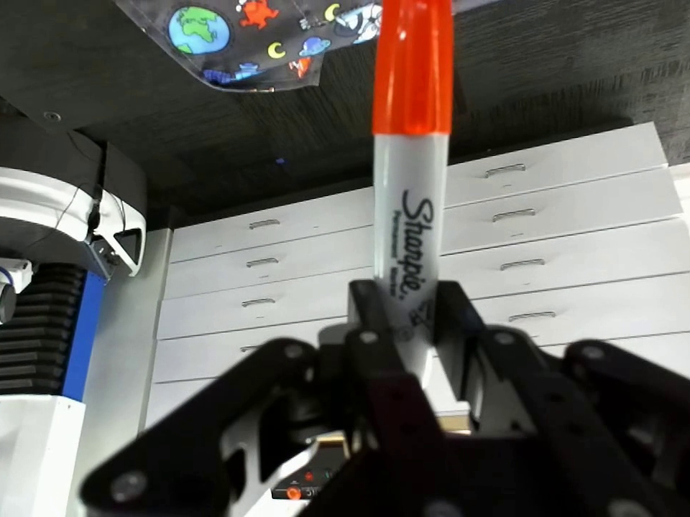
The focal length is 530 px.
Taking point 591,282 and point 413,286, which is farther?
point 591,282

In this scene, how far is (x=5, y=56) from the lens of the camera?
1.243 feet

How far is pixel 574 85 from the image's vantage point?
1541mm

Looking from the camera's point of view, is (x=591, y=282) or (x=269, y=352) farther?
(x=591, y=282)

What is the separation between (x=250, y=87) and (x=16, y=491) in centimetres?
166.2

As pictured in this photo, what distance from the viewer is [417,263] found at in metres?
0.157

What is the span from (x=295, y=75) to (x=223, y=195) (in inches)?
69.06

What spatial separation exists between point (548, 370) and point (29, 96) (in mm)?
457

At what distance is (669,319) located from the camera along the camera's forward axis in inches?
53.93

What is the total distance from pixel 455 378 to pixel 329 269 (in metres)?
1.713

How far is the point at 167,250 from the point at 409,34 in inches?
85.83

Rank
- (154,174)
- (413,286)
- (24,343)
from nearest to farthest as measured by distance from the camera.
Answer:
(413,286) < (24,343) < (154,174)

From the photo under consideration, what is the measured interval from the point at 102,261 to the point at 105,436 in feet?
2.097

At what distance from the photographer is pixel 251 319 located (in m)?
1.893

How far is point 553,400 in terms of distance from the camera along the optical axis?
0.325 ft

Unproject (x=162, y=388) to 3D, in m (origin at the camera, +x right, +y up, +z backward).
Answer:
(-0.675, -0.479, -1.907)

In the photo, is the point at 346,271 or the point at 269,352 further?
the point at 346,271

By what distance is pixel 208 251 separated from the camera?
2.108 m

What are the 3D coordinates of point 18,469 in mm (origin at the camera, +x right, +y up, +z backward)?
(-1001, -650, -1557)

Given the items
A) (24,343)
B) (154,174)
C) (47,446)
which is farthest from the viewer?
(154,174)

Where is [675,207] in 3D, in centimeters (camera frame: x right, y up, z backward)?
(89.2, 13.9, -149.2)

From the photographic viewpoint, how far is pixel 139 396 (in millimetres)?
1897

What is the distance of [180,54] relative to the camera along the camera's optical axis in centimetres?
37.2
